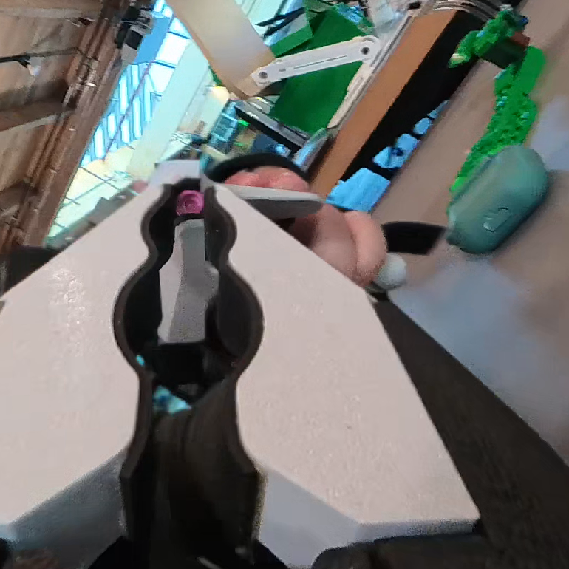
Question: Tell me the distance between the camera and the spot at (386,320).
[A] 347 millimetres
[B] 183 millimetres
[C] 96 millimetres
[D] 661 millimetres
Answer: C

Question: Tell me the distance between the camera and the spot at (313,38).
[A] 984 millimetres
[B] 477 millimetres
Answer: A

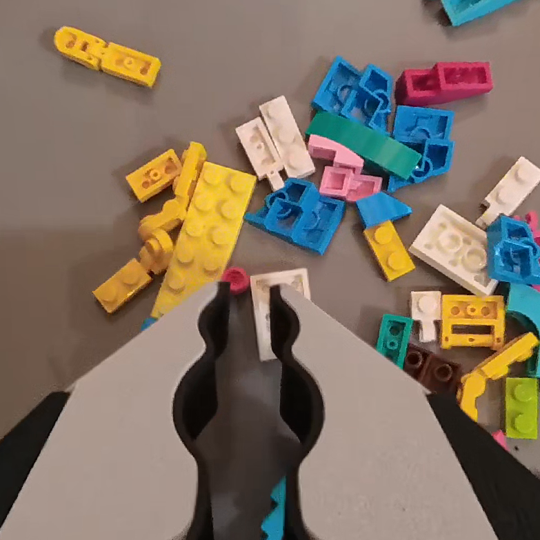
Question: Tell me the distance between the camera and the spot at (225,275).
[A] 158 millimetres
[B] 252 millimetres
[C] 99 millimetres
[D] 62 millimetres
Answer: A

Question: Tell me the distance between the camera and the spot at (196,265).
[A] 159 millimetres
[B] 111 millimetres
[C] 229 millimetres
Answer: A

